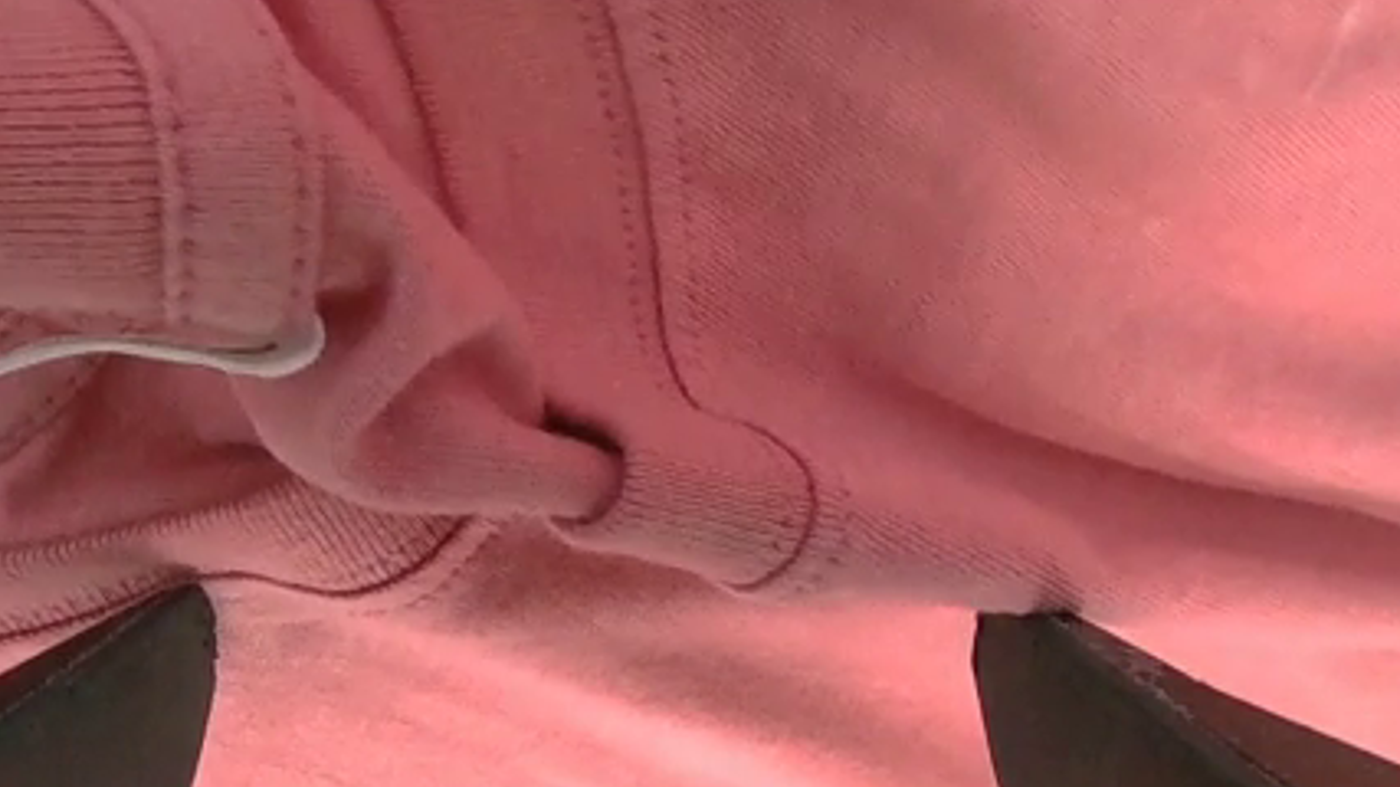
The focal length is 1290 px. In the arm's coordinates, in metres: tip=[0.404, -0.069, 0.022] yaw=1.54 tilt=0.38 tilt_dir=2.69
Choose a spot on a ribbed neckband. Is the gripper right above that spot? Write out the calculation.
Ribbed neckband: at (37, 152)
Where the gripper would land: (588, 605)
Error right in the image ≈ -0.045 m
Error up in the image ≈ 0.062 m
Image right, in the arm's axes = (cos(yaw), sin(yaw)) = (cos(1.54), sin(1.54)) = (0.031, 1.000)
Image up, in the arm's axes = (-sin(yaw), cos(yaw)) = (-1.000, 0.031)
Move = error right × image right + error up × image up = -0.045 × (0.031, 1.000) + 0.062 × (-1.000, 0.031) = (-0.063, -0.043) m
Target = tip + move = (0.404, -0.069) + (-0.063, -0.043) = (0.341, -0.112) m
Length of the move = √((-0.063)² + (-0.043)²) = 0.076 m
Lined up (within 0.02 m)? 0.076 ≥ 0.02, so no
